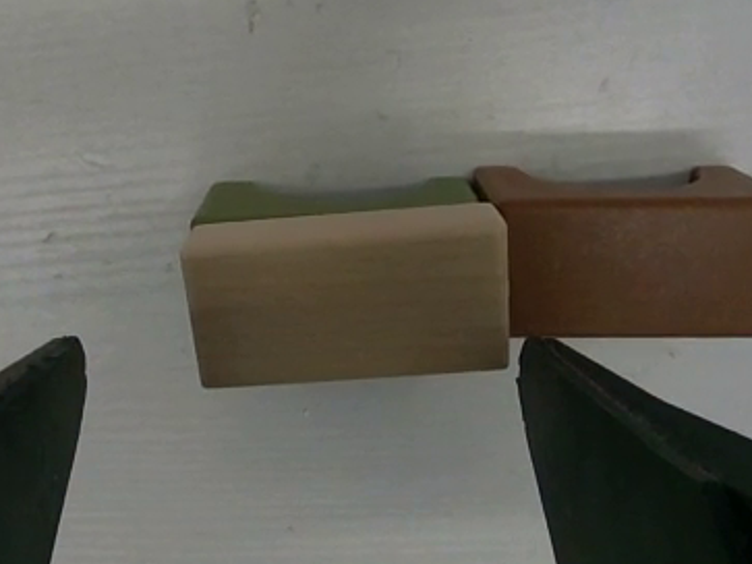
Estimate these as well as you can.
Suppose a tracker confused the two and placed the brown notched block at pixel [626, 260] at the tan block at pixel [373, 293]'s location. In the image, is its error toward the right or left?
Left
If I exchange the positions of the brown notched block at pixel [626, 260] and the tan block at pixel [373, 293], which way does the brown notched block at pixel [626, 260] travel in this photo, left or right?
Left
